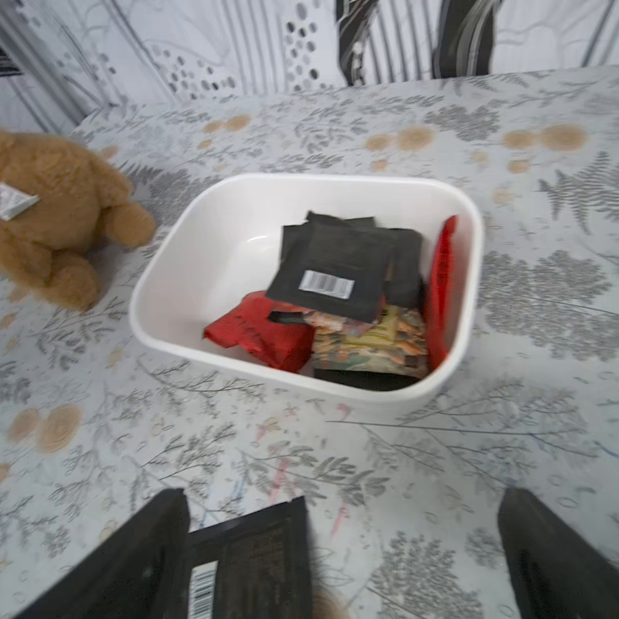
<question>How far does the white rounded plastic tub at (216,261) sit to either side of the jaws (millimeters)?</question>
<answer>125 to the left</answer>
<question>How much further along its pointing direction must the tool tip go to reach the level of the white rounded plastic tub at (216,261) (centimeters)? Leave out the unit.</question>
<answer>25.2</answer>
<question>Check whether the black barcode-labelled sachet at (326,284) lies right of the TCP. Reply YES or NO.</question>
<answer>NO.</answer>
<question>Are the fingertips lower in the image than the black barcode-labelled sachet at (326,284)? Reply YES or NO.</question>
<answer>YES.</answer>
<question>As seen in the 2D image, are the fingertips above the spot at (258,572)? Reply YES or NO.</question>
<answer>YES.</answer>
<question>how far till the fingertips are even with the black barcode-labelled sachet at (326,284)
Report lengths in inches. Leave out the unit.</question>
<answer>6.3</answer>
